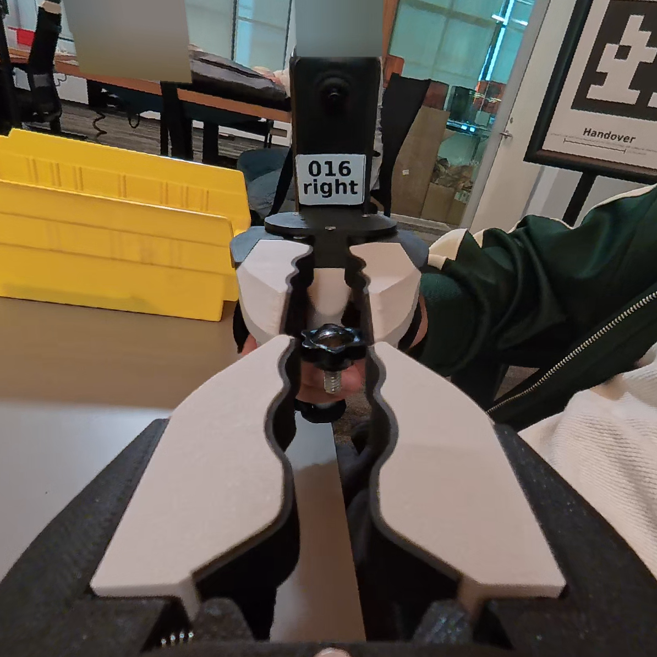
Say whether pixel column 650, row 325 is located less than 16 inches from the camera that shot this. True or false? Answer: true
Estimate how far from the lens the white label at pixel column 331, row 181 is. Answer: The camera is 10.5 inches from the white label at pixel column 331, row 181.
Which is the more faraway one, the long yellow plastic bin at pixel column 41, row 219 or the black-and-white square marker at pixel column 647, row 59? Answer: The black-and-white square marker is the farther one.
